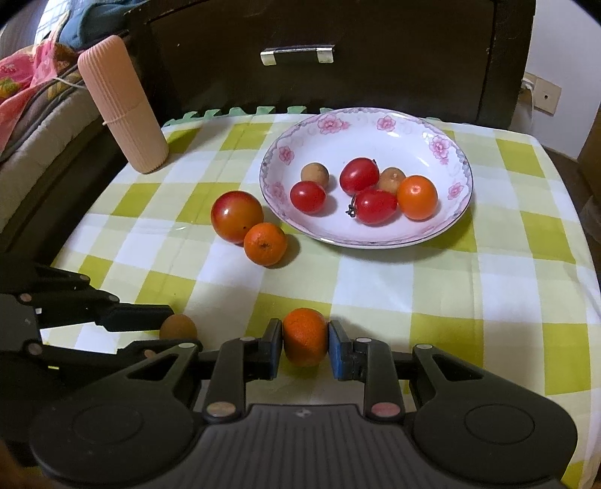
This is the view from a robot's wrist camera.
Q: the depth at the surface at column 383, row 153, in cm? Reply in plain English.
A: That's 25.9cm.
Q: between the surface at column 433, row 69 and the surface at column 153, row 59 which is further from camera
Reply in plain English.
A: The surface at column 153, row 59.
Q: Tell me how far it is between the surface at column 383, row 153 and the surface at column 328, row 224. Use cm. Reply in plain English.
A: They're about 10.6cm apart.
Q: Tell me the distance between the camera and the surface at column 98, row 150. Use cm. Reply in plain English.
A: I'd estimate 32.6cm.
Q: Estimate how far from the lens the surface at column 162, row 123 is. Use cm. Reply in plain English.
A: Roughly 41.1cm from the viewpoint.
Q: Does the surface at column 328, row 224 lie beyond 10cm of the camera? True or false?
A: true
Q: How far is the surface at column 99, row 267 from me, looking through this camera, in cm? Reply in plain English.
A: The surface at column 99, row 267 sits about 24.3cm away.
